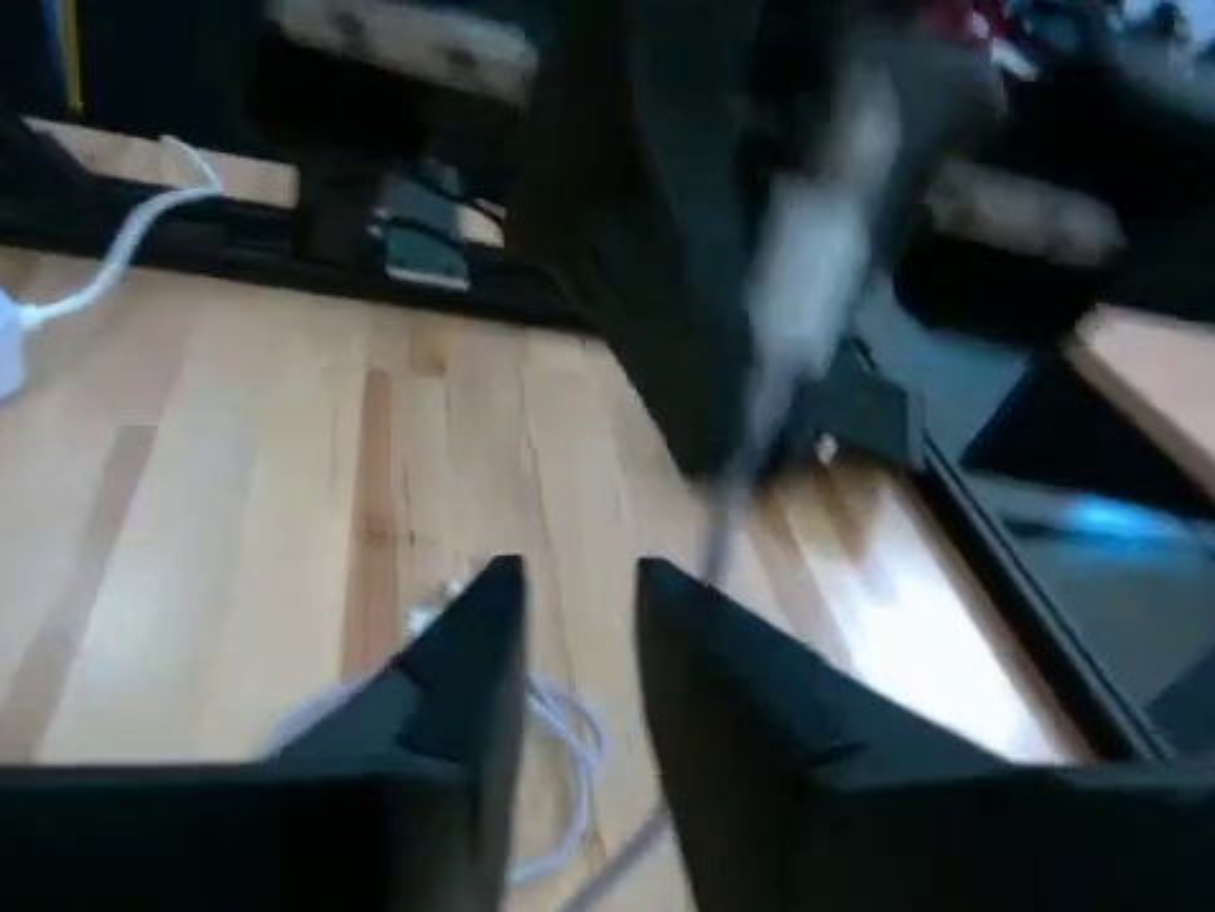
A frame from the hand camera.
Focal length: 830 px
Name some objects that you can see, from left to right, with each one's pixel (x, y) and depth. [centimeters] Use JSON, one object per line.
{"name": "white cable", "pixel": [149, 212], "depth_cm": 48.3}
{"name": "white cable", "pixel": [556, 709], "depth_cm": 32.2}

